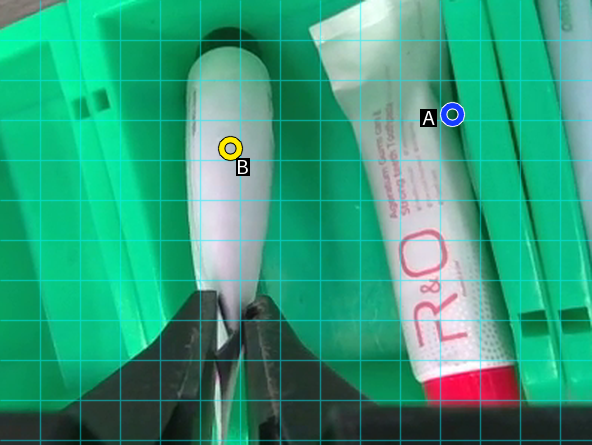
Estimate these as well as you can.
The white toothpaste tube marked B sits 6.4 inches from the camera.
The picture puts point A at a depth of 8.4 inches.
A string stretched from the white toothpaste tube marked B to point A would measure 3.3 inches.
